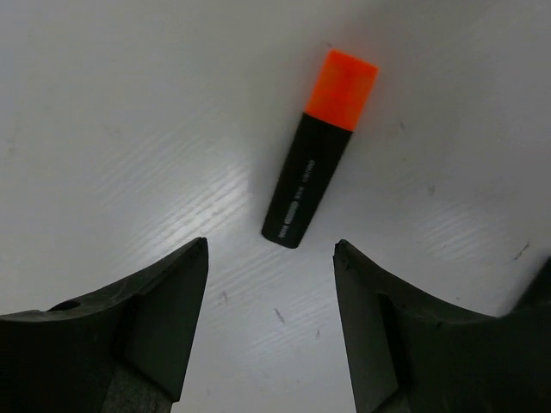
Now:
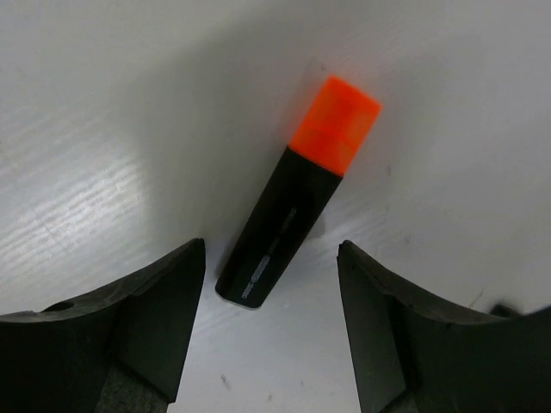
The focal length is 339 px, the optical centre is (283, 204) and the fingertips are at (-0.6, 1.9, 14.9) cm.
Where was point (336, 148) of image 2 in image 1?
[342, 109]
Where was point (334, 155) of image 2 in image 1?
[342, 114]
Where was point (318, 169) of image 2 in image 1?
[331, 127]
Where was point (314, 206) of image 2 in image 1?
[331, 158]
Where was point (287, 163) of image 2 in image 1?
[304, 124]
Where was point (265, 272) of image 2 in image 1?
[297, 215]
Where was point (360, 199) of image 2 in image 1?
[378, 151]
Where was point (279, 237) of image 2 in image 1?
[302, 185]
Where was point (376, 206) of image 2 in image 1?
[393, 157]
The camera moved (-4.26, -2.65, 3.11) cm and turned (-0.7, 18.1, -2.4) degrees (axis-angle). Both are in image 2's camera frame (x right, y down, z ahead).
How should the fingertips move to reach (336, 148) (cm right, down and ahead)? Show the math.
Match in image 1: (342, 109)
Lens distortion: small
Corrected for the turn = (342, 109) rotated by (0.7, -18.1, 2.4) degrees = (238, 105)
Parallax in x = 238 − 336 = -98 px
Pixels from centre = 238 − 283 = -45 px
Depth = (focal length × move right − pixels from centre × move ahead) / parallax = (339 × (-4.26) − (-45) × 3.11) / (-98) = (-1444.14 − (-139.95)) / (-98) = -1304.19 / (-98) = 13.3 cm
Right of the camera = (x − centre x) × depth / focal length = (336 − 283) × 13.3 / 339 = 2.1 cm
Down from the camera = (y − centre y) × depth / focal length = (148 − 204) × 13.3 / 339 = -2.2 cm
From the fingertips = (right, down, depth) − fingertips = (2.1, -2.2, 13.3) − (-0.6, 1.9, 14.9) = (2.7, -4.1, -1.6) cm
Between the fingers? no
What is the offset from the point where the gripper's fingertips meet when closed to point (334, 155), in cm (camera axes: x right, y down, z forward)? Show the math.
Match in image 1: (342, 114)
Lens distortion: small
Corrected for the turn = (342, 114) rotated by (0.7, -18.1, 2.4) degrees = (238, 110)
Parallax in x = 238 − 334 = -96 px
Pixels from centre = 238 − 283 = -45 px
Depth = (focal length × move right − pixels from centre × move ahead) / parallax = (339 × (-4.26) − (-45) × 3.11) / (-96) = (-1444.14 − (-139.95)) / (-96) = -1304.19 / (-96) = 13.6 cm
Right of the camera = (x − centre x) × depth / focal length = (334 − 283) × 13.6 / 339 = 2.0 cm
Down from the camera = (y − centre y) × depth / focal length = (155 − 204) × 13.6 / 339 = -2.0 cm
From the fingertips = (right, down, depth) − fingertips = (2.0, -2.0, 13.6) − (-0.6, 1.9, 14.9) = (2.6, -3.9, -1.3) cm
Between the fingers? no
